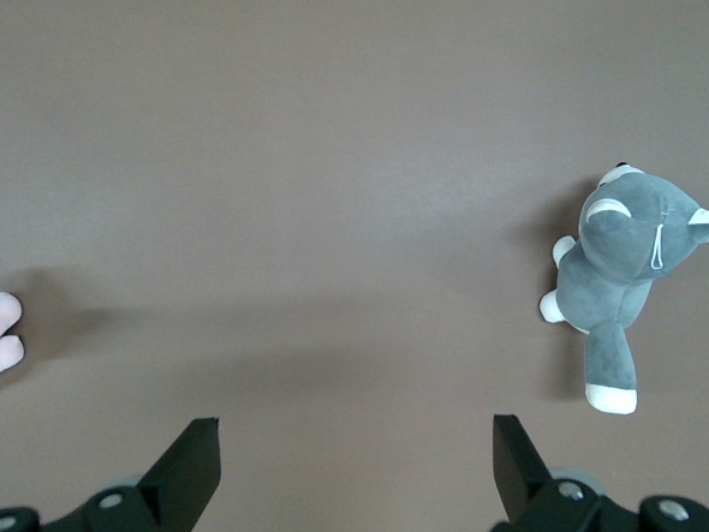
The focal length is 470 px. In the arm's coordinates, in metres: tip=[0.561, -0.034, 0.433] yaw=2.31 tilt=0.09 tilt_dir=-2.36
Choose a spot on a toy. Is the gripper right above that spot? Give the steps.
Toy: at (642, 226)
Spot straight below the gripper: (377, 292)
Offset right in the picture: about 0.261 m
Offset up in the picture: about 0.079 m
Picture right, in the arm's axes = (cos(yaw), sin(yaw)) = (cos(2.31), sin(2.31)) = (-0.674, 0.739)
Picture up, in the arm's axes = (-sin(yaw), cos(yaw)) = (-0.739, -0.674)
Move = offset right * picture right + offset up * picture up = 0.261 * (-0.674, 0.739) + 0.079 * (-0.739, -0.674) = (-0.234, 0.140) m
Goal = tip + move = (0.561, -0.034) + (-0.234, 0.140) = (0.327, 0.106) m
Length of the move = sqrt((-0.234)^2 + 0.140^2) = 0.273 m
Lined up (within 0.02 m)? 0.273 >= 0.02, so no
